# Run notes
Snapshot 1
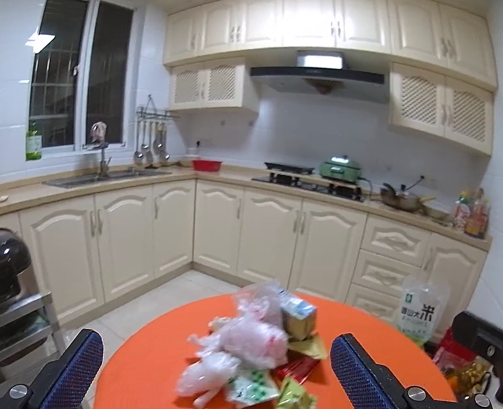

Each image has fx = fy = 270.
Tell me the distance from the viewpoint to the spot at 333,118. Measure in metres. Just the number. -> 2.18
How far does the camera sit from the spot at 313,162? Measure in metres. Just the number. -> 2.33
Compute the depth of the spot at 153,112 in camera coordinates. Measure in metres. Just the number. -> 2.41
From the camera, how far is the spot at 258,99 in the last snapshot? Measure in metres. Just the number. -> 2.48
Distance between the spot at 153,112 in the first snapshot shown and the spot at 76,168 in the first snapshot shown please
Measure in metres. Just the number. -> 0.94
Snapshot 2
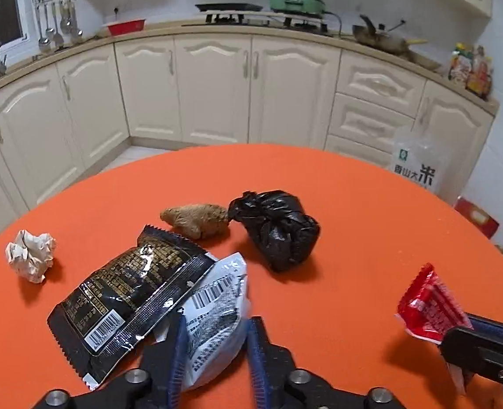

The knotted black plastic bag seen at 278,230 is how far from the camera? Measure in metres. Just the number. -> 0.18
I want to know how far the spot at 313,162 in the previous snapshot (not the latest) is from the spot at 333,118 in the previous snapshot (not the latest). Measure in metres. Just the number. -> 0.43
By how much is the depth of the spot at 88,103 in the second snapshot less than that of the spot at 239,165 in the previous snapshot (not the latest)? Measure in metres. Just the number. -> 1.25
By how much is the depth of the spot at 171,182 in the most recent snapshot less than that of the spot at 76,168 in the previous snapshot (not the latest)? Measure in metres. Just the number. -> 1.50
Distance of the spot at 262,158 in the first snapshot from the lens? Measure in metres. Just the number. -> 2.53
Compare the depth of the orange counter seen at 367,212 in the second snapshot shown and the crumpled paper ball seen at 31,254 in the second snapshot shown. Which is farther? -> orange counter
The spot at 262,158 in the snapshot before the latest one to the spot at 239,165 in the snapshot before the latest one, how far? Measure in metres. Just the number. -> 0.23
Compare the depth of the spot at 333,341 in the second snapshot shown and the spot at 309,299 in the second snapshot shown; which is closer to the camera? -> spot at 333,341 in the second snapshot shown
